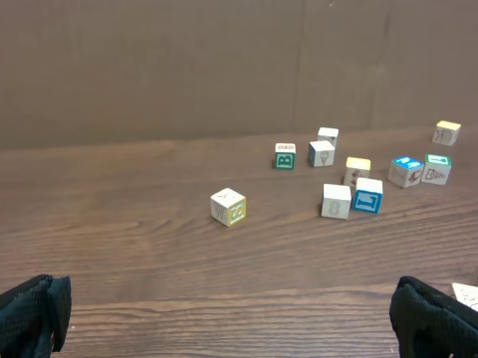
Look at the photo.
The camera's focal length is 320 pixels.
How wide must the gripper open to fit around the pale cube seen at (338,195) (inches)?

1.2in

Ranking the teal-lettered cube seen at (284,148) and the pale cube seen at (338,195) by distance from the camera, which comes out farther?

The teal-lettered cube

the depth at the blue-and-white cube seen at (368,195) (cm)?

38.2cm

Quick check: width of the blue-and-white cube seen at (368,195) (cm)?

2.8cm

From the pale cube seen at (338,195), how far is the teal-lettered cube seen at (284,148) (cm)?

13.5cm

